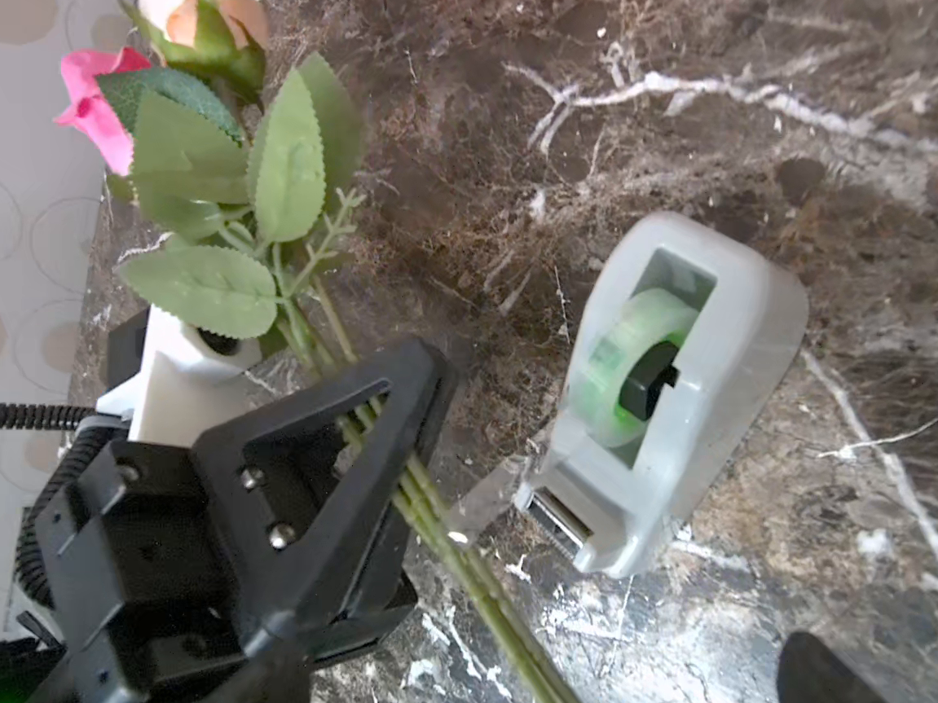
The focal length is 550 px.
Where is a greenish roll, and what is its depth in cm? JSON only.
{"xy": [654, 318], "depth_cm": 16.2}
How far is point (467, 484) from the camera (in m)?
0.270
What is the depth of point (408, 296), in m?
0.305
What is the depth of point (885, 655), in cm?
17.0
